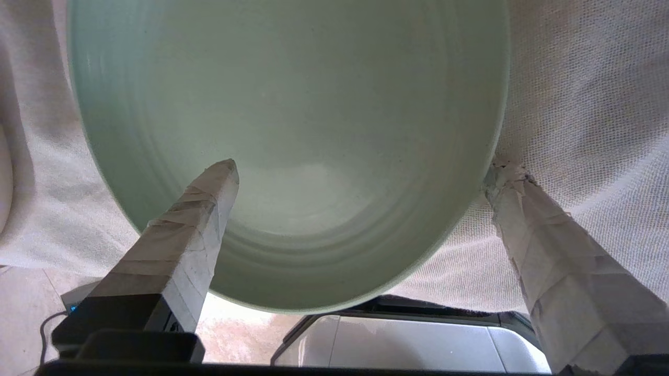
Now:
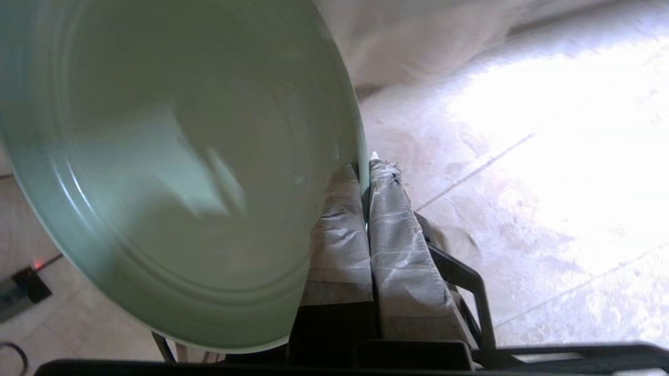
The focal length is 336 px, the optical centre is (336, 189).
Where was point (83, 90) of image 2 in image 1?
out of view
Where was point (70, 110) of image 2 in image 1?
out of view
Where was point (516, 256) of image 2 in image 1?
out of view
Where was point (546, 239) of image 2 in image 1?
out of view
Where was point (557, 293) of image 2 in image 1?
out of view
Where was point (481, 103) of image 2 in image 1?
out of view
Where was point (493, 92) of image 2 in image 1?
out of view
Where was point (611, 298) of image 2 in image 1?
out of view
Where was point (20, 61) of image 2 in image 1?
out of view
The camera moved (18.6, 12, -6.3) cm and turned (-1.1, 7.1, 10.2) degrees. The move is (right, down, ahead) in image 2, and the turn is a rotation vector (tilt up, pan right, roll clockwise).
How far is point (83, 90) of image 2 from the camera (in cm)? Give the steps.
Match in image 1: out of view, so can't triangulate
Depth ≈ 17.3 cm
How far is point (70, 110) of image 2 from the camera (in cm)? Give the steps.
Match in image 1: out of view, so can't triangulate
Depth ≈ 17.6 cm
